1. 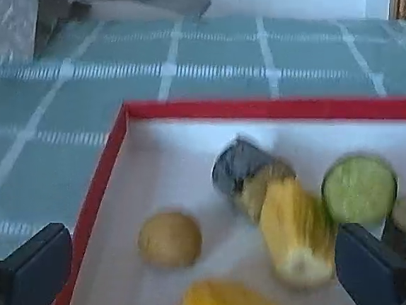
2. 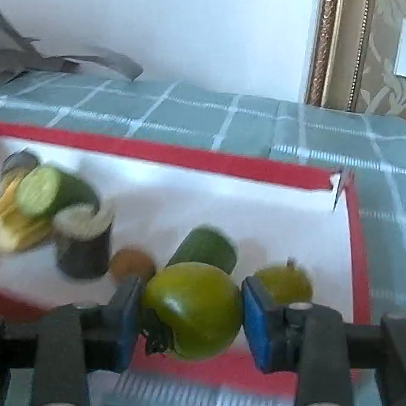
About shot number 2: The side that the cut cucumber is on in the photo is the left.
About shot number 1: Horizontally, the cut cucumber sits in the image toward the right.
